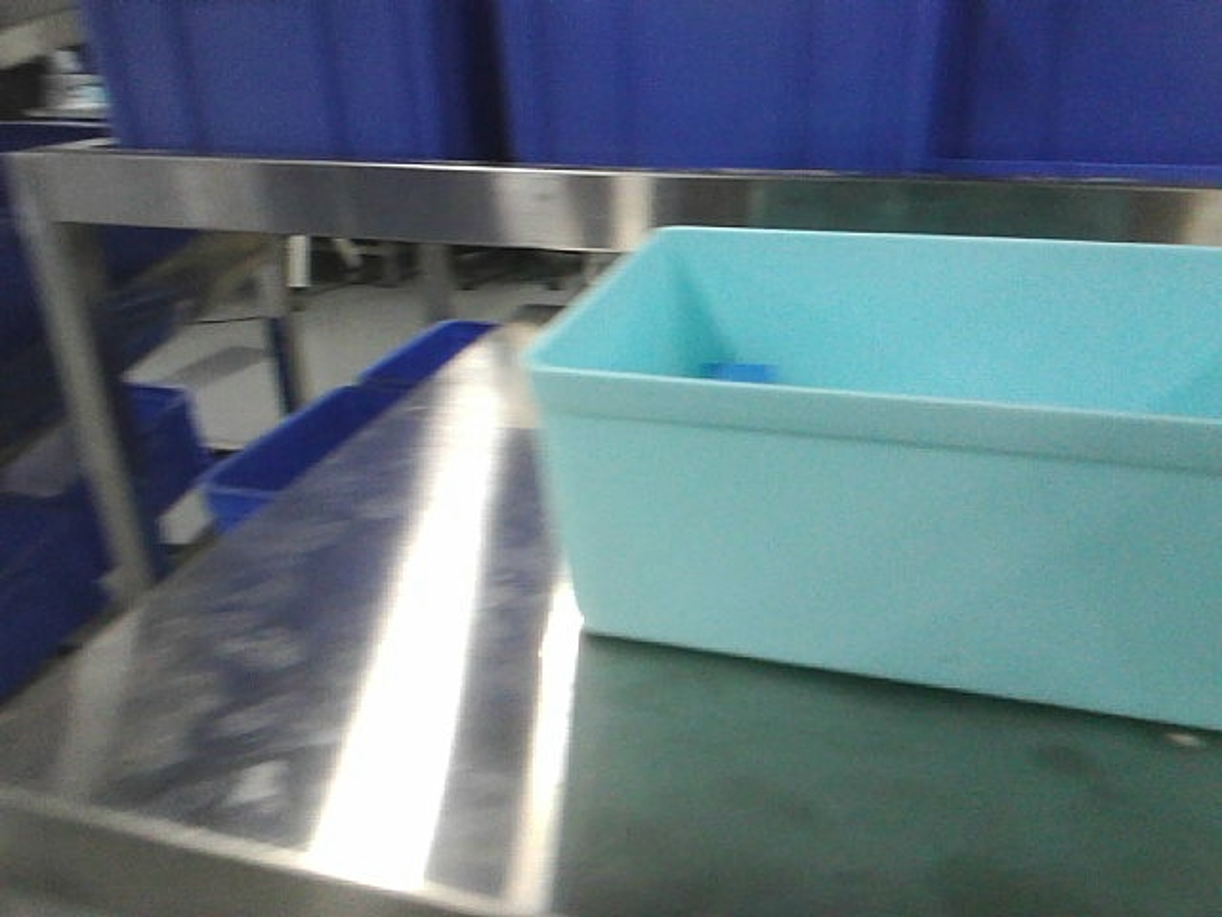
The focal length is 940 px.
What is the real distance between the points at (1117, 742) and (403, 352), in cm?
131.2
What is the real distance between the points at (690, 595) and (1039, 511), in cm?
10.6
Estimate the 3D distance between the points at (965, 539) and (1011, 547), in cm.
1.3
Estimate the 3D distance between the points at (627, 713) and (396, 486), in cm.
62.7
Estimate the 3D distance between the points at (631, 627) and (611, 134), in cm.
53.2
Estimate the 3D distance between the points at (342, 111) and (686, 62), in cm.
28.6
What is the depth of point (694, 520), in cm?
29.0
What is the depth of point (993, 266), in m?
0.457
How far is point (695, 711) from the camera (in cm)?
31.8
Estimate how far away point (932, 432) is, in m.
0.257
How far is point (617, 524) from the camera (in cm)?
29.7
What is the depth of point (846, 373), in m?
0.486
